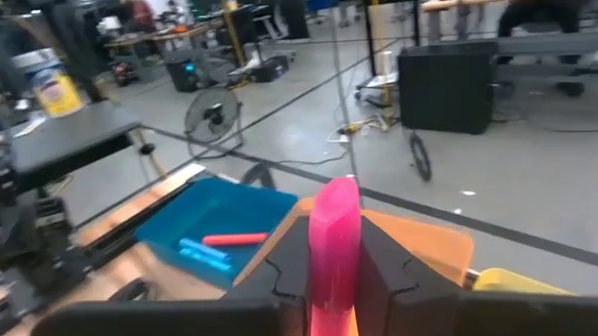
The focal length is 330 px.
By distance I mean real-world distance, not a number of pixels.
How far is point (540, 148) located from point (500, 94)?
30.05 inches

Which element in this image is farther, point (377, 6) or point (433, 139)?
point (377, 6)

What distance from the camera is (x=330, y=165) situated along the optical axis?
8.146 feet

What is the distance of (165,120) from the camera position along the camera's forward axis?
434.0 centimetres

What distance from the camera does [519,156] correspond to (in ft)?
6.581

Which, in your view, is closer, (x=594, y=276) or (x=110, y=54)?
(x=594, y=276)

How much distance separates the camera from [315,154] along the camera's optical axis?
8.780ft

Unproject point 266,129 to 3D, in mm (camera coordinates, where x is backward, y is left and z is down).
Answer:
(-3352, 326, -386)

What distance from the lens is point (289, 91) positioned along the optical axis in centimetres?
422.3

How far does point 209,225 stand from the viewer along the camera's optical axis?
670mm

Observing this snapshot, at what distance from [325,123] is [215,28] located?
112.45 inches

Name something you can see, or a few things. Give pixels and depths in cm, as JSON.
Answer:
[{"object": "pink marker", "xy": [334, 257], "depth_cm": 8.1}]

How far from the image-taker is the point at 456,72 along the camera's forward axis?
2.167m

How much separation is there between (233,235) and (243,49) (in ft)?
15.952

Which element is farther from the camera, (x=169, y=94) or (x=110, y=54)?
(x=110, y=54)

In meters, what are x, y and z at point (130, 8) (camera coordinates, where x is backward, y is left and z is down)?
(-5.725, 2.926, -2.767)

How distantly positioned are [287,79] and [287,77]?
0.221ft

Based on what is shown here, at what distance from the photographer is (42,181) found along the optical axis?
0.800 metres
